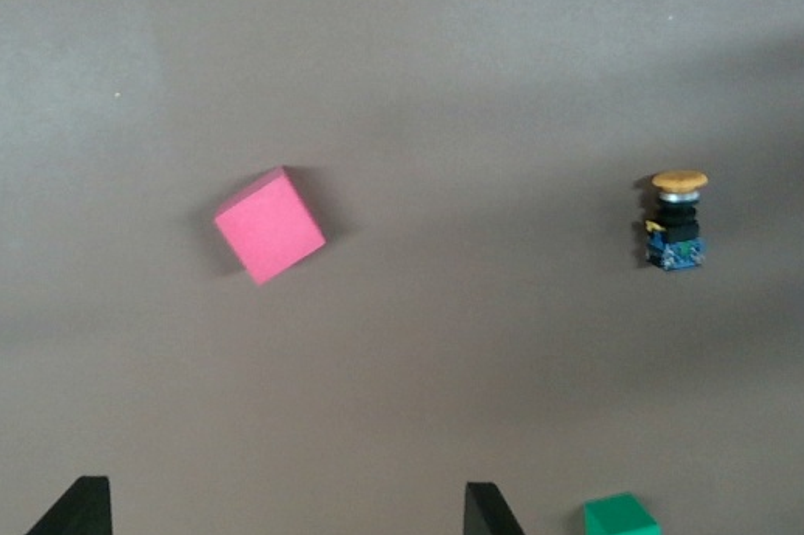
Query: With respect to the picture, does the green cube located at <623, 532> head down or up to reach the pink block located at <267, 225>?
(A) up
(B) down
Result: (A) up
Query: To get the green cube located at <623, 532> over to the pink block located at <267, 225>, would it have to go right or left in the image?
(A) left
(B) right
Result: (A) left
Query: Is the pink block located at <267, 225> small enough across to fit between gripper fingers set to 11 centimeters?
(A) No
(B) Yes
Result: (B) Yes
